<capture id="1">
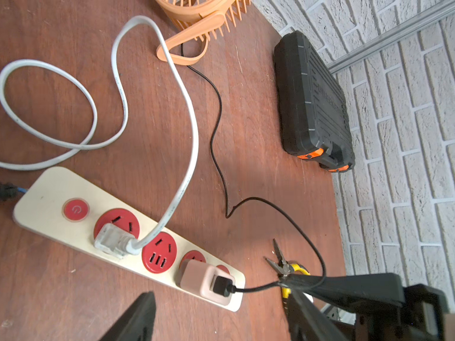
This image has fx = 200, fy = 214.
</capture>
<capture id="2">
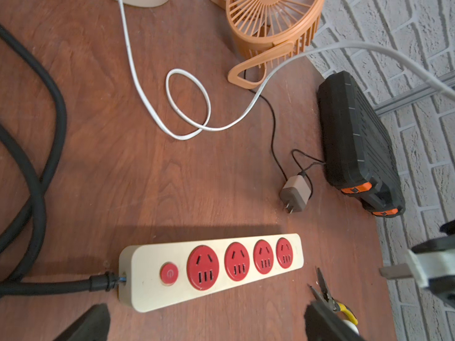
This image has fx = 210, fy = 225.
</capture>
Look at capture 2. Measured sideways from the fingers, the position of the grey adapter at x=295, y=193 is 13.2 cm to the right.
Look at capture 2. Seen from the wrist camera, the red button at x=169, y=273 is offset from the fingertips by 3.1 cm to the left.
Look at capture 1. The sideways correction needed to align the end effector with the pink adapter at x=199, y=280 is 2.1 cm to the left.
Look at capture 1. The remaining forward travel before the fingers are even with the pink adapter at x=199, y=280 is 6.1 cm.
